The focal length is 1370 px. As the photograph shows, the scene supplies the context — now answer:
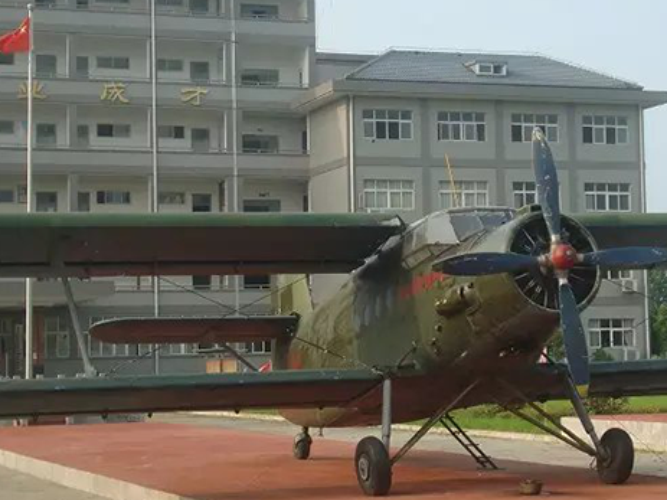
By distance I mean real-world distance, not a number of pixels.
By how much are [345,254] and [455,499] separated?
5.66 metres

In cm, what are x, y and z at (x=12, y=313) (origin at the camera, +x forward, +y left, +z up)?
(7943, 1829, -361)

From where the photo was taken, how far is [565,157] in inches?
3066

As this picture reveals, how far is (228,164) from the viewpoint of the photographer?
262 ft

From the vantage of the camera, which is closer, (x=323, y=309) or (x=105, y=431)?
(x=323, y=309)

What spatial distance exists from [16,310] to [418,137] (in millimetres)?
24527

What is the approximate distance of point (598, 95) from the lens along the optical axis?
256ft

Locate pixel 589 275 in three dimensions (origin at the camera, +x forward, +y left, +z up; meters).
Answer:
(16.73, -3.16, -0.32)

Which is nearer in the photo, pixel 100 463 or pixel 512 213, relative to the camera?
pixel 512 213

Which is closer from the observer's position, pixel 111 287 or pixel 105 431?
pixel 105 431

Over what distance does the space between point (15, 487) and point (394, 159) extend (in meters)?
53.0

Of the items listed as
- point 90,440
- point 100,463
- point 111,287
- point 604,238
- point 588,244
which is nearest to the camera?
point 588,244

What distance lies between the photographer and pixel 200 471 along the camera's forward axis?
22945 mm

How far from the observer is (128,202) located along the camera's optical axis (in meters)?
80.6

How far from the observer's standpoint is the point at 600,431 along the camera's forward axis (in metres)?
27.8

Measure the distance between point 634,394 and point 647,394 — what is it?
1.11 ft

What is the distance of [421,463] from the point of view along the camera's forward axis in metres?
23.2

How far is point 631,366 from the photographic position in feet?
65.7

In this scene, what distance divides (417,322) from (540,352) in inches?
71.5

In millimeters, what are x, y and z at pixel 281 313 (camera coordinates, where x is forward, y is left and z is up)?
(25424, 954, -1170)

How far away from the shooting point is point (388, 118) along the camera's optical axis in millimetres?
76082

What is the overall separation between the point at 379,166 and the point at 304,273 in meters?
54.1

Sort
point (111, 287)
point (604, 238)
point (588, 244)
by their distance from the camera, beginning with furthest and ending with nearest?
point (111, 287) → point (604, 238) → point (588, 244)
